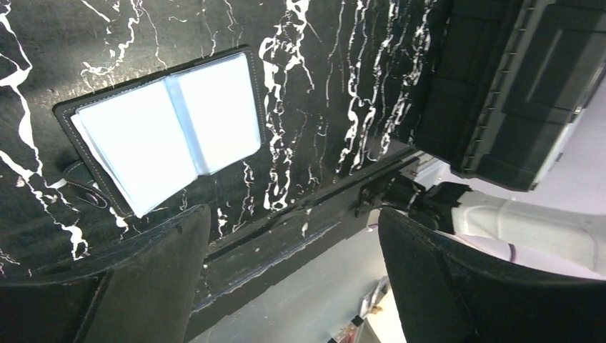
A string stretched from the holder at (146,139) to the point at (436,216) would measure 457 mm.
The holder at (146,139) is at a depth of 240 mm.
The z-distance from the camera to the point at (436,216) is 516 mm.
